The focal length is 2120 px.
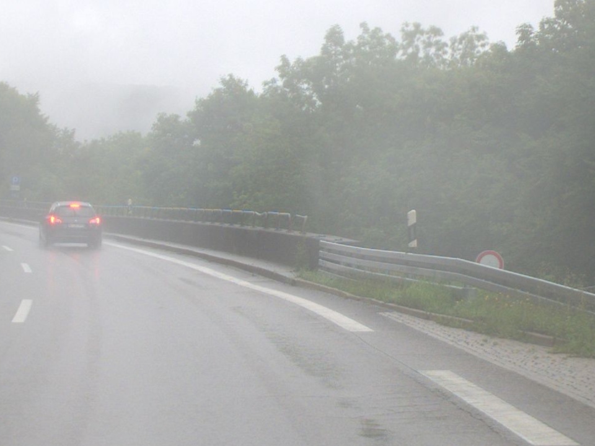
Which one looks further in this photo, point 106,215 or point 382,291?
point 106,215

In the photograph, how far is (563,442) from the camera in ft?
45.0

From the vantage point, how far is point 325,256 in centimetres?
4256

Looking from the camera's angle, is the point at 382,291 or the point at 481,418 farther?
the point at 382,291

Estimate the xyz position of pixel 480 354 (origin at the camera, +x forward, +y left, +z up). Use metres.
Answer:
(21.42, -1.84, -1.32)

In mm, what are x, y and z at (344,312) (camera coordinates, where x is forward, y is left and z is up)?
(28990, -642, -1215)

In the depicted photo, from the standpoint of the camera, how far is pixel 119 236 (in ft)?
216

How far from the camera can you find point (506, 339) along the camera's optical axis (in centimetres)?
2324

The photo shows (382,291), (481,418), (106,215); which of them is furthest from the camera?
(106,215)

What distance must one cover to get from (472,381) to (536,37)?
173ft

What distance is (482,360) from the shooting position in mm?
20572

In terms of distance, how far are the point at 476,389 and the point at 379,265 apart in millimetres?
20491

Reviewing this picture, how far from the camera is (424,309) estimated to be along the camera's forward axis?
28689 millimetres

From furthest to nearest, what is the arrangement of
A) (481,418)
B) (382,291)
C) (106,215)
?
(106,215)
(382,291)
(481,418)

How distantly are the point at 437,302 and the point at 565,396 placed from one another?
1186cm

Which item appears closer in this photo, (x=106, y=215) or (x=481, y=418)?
(x=481, y=418)

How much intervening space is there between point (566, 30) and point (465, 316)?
146ft

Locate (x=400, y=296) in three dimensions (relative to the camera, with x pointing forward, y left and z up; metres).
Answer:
(31.00, -1.50, -1.07)

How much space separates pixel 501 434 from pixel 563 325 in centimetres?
919

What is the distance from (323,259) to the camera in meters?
42.6

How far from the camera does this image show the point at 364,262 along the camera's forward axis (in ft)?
128

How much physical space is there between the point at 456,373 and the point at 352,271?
1767 centimetres

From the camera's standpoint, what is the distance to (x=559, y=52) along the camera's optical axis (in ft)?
229
